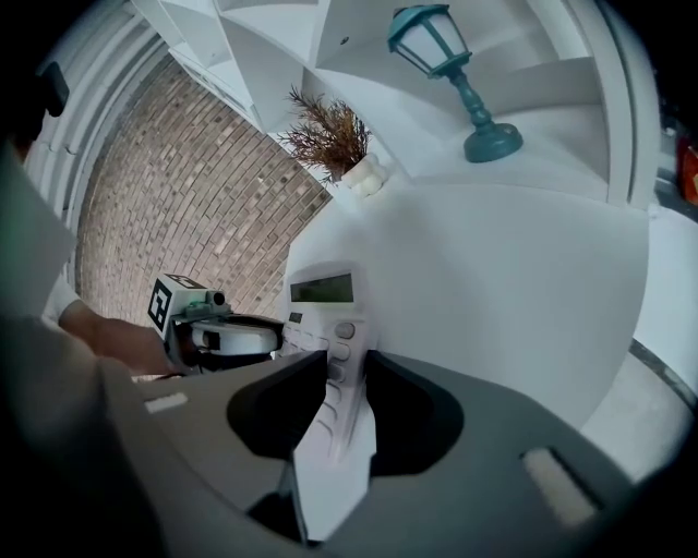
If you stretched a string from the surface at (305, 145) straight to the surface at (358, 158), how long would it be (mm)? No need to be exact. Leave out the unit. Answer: 120
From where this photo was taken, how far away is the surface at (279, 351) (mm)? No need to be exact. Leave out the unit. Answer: 158
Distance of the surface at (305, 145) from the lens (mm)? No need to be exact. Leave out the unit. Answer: 297
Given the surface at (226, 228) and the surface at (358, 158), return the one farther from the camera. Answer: surface at (226, 228)
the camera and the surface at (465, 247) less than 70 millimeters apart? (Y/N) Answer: N
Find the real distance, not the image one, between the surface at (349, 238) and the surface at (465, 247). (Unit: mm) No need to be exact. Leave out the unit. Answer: 227
